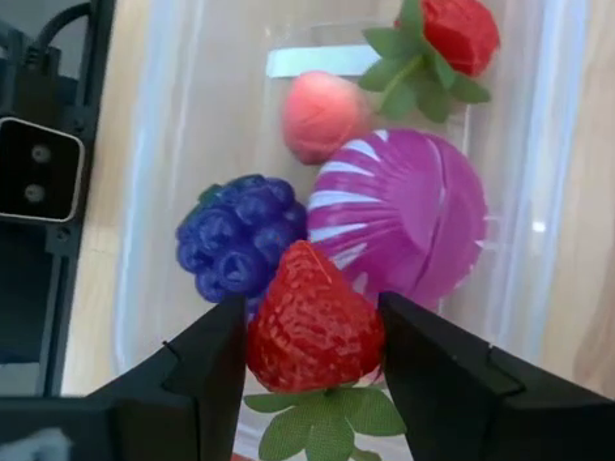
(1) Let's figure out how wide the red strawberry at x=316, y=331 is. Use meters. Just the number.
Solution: 0.029
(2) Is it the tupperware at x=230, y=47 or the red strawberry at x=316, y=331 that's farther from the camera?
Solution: tupperware
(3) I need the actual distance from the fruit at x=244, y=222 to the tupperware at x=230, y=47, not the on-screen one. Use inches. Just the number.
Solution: 4.1
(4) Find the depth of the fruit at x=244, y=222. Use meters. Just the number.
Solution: 0.126
